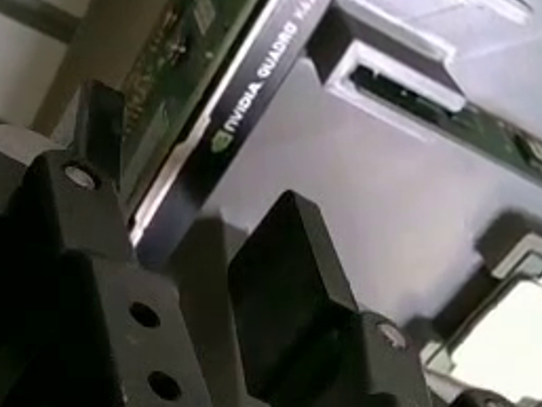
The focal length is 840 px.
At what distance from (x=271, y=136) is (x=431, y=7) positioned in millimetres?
56

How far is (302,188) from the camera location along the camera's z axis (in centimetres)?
25.5

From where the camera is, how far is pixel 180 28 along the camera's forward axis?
0.597 ft

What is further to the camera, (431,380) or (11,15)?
(431,380)

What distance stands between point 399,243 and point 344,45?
0.262 feet

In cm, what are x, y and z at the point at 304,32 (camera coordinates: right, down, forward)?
(0.6, -3.2, 15.6)

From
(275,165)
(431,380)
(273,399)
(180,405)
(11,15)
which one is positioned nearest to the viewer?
(180,405)

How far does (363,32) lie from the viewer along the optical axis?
0.220 m

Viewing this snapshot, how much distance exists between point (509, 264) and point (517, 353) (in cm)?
3.4

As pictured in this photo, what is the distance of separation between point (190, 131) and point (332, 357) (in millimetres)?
58

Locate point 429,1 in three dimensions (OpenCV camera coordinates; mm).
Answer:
(41, -54, 229)

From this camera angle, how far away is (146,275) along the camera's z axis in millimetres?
94

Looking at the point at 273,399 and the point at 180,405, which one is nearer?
the point at 180,405

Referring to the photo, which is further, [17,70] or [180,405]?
[17,70]

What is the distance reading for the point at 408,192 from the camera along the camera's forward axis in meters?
0.260

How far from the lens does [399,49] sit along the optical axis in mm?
224

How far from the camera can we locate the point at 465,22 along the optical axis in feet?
0.766

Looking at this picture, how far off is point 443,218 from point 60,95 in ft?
0.402

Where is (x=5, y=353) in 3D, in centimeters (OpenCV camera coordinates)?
(-3.2, 1.8, 9.7)

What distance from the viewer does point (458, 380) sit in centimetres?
29.0

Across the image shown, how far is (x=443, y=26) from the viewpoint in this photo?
0.233 m

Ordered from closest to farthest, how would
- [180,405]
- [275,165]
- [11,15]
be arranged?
[180,405] < [11,15] < [275,165]

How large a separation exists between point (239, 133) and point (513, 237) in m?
0.132
